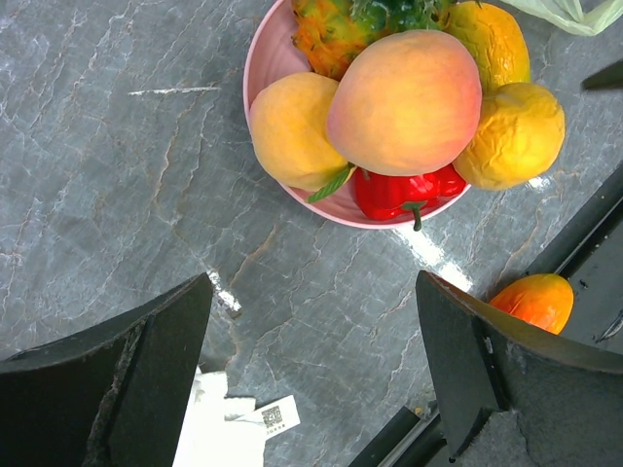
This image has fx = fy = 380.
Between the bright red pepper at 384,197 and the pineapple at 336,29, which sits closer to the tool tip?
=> the bright red pepper
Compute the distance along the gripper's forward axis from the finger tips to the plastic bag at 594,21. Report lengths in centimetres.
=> about 25.6 centimetres
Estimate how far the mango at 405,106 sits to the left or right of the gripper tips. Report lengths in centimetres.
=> right 4.1 centimetres
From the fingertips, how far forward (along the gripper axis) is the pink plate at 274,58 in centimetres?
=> about 20.9 centimetres
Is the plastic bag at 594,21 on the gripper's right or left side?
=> right
